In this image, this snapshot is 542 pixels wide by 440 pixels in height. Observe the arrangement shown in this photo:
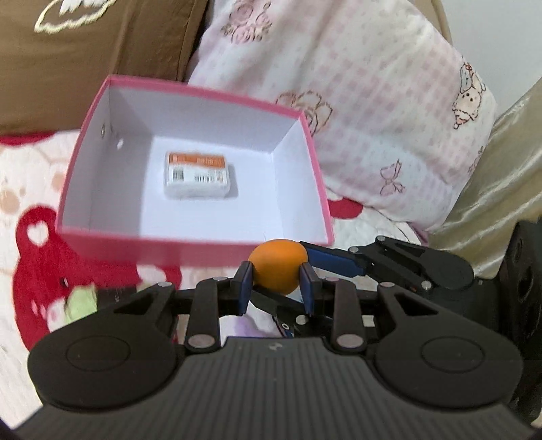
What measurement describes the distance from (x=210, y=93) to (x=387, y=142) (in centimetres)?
30.5

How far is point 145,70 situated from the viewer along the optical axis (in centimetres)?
28.0

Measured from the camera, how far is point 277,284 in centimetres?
14.1

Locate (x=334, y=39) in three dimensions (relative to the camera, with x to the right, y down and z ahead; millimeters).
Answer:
(85, -245, 292)

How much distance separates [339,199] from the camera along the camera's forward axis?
47.1 centimetres

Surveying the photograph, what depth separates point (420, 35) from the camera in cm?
28.6

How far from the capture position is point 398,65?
323 mm

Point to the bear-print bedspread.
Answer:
(30, 244)

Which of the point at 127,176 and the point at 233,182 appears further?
the point at 233,182

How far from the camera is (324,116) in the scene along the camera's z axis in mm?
379

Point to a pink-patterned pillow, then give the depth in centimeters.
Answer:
(379,112), 37.5 centimeters

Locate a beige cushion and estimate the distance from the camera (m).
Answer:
(491, 176), 0.593 m

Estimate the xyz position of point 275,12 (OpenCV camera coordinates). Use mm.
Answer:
(2, -264, 259)

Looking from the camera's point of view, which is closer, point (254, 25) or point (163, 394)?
point (163, 394)

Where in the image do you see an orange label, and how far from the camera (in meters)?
[197,160], 0.332 meters

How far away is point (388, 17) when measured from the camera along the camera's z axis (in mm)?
265

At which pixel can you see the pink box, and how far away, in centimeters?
(190, 252), 23.4 centimeters

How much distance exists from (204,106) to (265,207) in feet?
0.58

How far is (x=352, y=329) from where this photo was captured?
2.58 inches

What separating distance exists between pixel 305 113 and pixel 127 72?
27.4 centimetres

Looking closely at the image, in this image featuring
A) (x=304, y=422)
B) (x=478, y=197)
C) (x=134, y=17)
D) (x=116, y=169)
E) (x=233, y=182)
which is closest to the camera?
(x=304, y=422)

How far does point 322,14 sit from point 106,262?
42.6 cm
